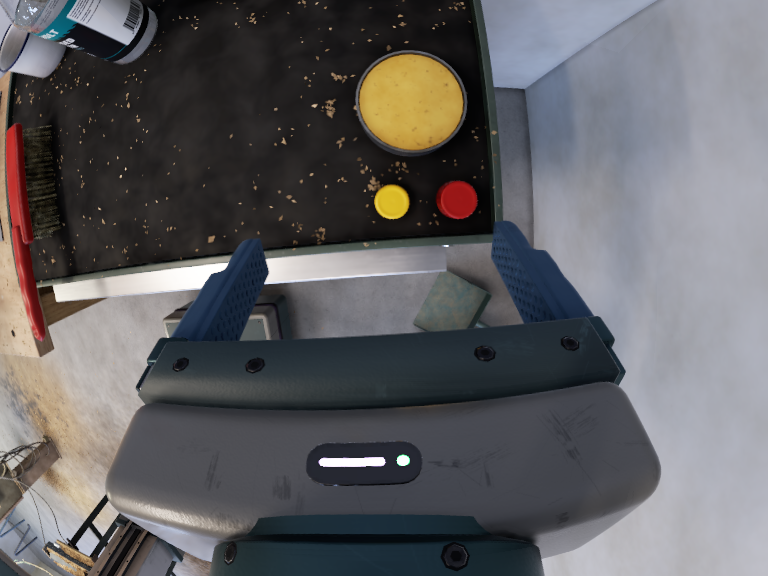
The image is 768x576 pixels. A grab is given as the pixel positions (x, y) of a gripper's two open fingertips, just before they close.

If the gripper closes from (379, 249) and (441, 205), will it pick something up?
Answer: No

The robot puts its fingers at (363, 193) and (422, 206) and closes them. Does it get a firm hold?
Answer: Yes

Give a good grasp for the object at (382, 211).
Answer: [[376, 225], [407, 178]]

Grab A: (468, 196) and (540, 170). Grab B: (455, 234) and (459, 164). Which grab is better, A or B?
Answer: B

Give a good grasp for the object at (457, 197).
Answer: [[453, 229], [454, 169]]

